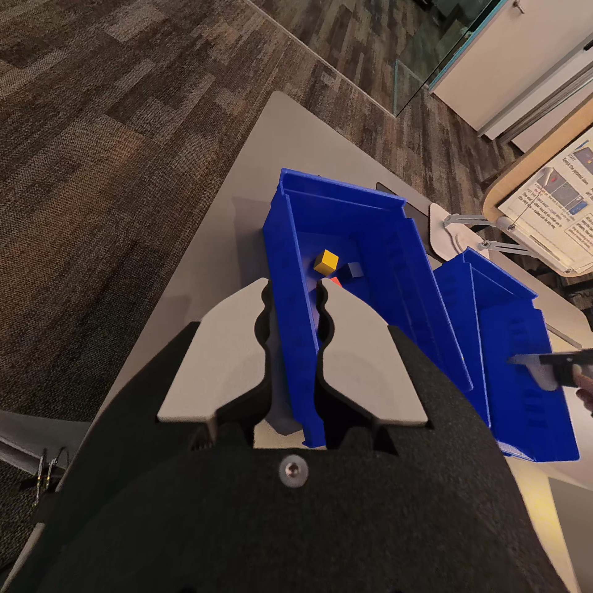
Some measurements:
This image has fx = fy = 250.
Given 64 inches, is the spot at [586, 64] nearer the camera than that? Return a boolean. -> false
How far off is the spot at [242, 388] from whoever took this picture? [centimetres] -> approximately 7.0 centimetres
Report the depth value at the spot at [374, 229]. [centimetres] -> approximately 42.2 centimetres
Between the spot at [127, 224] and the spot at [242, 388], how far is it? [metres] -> approximately 1.149 metres
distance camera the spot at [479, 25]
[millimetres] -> approximately 2713 millimetres
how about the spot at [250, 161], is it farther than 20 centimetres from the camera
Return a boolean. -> true
